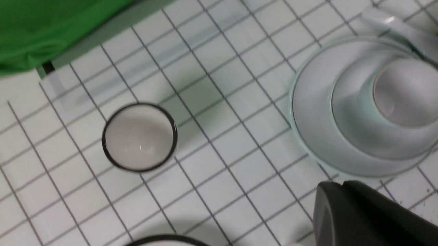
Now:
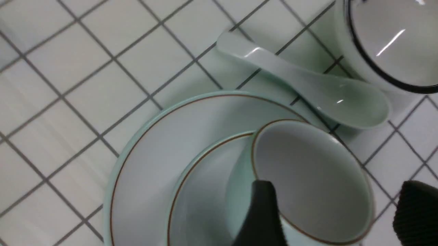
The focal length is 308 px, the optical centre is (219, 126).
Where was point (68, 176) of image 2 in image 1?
[268, 78]
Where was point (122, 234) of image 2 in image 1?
[299, 107]
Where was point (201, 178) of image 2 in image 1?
[349, 81]
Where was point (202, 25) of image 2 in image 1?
[353, 3]
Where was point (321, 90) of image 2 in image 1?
[432, 47]
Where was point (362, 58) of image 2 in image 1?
out of view
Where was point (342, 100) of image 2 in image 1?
out of view
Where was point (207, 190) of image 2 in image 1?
[351, 91]
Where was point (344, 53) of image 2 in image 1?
out of view
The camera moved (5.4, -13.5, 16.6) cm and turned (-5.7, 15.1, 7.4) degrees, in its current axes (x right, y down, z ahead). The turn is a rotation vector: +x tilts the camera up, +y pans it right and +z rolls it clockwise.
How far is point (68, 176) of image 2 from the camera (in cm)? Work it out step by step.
In image 1: (268, 78)
Lens distortion: small
Corrected for the turn = (268, 78) rotated by (5.7, -15.1, -7.4) degrees = (178, 45)
Shift in y = 45 - 176 = -131 px
Pixels from centre = 45 - 126 = -81 px
Depth = (focal length * move down - pixels from centre * move ahead) / shift = (308 * (-13.5) - (-81) * 16.6) / (-131) = (-4158 - (-1344.6)) / (-131) = -2813.4 / (-131) = 21.5 cm
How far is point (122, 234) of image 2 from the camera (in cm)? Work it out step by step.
In image 1: (299, 107)
Lens distortion: small
Corrected for the turn = (299, 107) rotated by (5.7, -15.1, -7.4) degrees = (212, 72)
Shift in y = 72 - 234 = -162 px
Pixels from centre = 72 - 126 = -54 px
Depth = (focal length * move down - pixels from centre * move ahead) / shift = (308 * (-13.5) - (-54) * 16.6) / (-162) = (-4158 - (-896.4)) / (-162) = -3261.6 / (-162) = 20.1 cm
